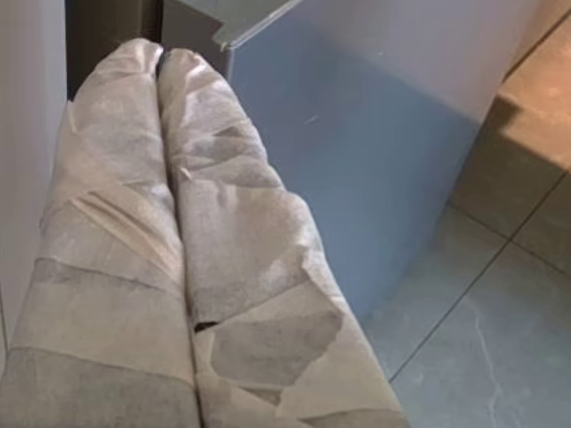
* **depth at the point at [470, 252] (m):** 1.41
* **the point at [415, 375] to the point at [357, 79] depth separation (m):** 0.62
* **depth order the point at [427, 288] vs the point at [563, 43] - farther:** point at [563, 43]
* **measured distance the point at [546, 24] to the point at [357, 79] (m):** 1.04
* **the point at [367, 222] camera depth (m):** 0.91
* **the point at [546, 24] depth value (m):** 1.58
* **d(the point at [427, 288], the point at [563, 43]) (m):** 0.65
